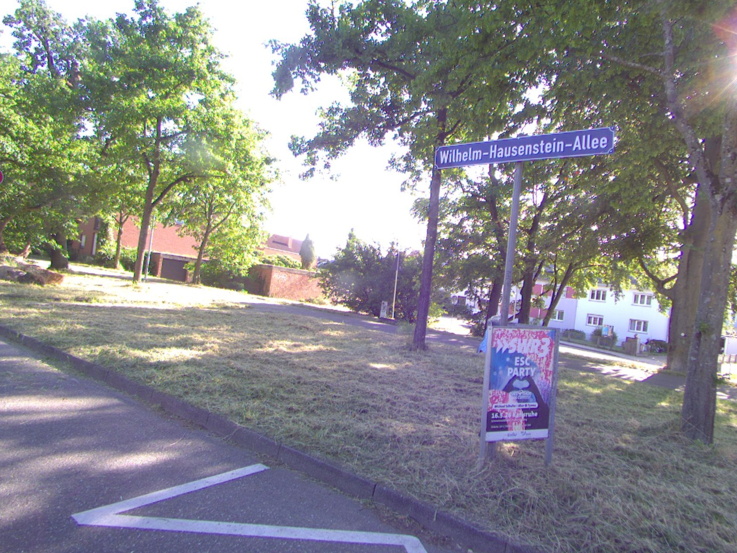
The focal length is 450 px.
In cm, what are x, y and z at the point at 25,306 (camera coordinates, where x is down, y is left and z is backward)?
(63, 727, -1019)

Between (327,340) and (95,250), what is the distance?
40350 millimetres

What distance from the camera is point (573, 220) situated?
17.8 metres

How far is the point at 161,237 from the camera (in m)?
46.3

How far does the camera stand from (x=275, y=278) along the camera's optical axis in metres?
31.9

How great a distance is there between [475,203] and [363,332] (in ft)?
43.3

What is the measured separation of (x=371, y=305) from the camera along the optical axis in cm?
2204

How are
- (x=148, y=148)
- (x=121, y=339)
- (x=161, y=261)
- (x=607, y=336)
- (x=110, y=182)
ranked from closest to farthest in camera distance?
(x=121, y=339)
(x=148, y=148)
(x=110, y=182)
(x=607, y=336)
(x=161, y=261)

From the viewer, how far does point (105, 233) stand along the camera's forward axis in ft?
137

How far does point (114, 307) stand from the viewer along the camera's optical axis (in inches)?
473

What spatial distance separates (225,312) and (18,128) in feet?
35.7

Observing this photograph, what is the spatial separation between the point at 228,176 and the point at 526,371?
16.8m

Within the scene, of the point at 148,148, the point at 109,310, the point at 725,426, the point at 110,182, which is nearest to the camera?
the point at 725,426

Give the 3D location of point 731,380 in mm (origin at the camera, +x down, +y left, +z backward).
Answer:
(1074, -3890, -4590)

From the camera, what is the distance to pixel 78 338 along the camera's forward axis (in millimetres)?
7323

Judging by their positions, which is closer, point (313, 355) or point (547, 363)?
point (547, 363)

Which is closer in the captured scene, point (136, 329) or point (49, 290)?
point (136, 329)

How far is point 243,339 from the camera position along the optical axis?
9.03 meters

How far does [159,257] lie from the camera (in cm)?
4008

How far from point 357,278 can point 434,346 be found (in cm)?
1034

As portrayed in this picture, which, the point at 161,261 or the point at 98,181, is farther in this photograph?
the point at 161,261

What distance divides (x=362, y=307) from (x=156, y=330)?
46.2 ft

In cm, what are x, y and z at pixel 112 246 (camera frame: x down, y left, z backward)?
(-249, 2246, -4170)
